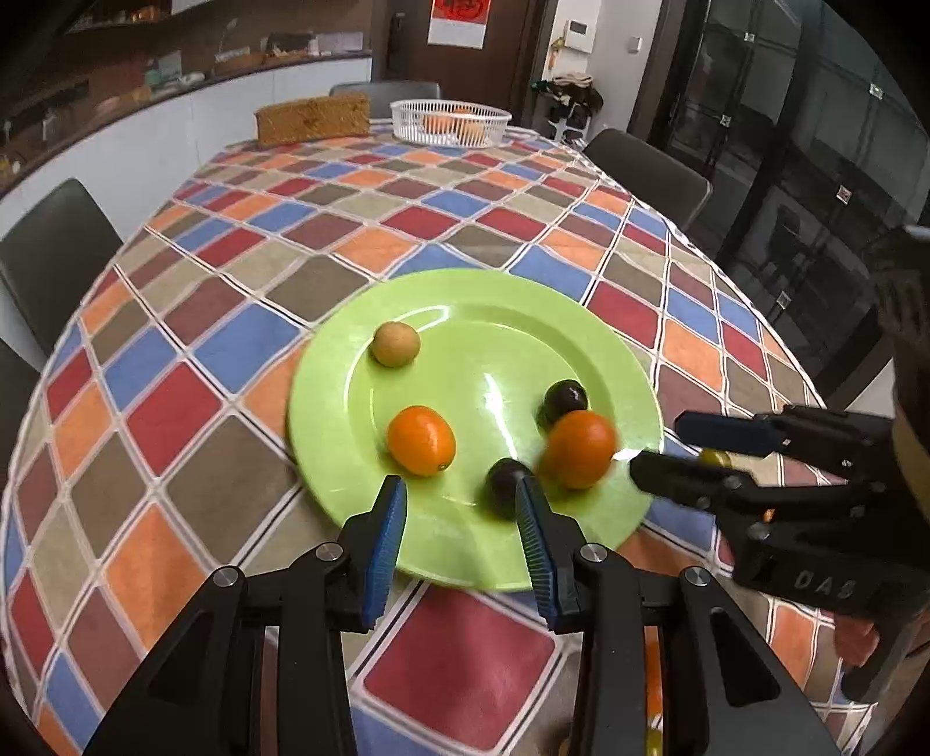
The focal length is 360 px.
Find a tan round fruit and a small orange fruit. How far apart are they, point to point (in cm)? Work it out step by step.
Tan round fruit: at (396, 345), depth ≈ 20.4 cm
Small orange fruit: at (421, 441), depth ≈ 16.2 cm
Offset in the image plane ≈ 5.3 cm
Depth offset = 20.4 − 16.2 = 4.2 cm
Straight-line distance = √(offset in the image plane² + depth offset²) = √(5.3² + 4.2²) = 6.8 cm
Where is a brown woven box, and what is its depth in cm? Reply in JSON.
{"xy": [314, 120], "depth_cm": 54.8}
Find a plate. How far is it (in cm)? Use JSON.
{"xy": [465, 552], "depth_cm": 14.6}
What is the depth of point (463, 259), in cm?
31.3
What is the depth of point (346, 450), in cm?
17.1
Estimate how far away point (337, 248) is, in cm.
30.6
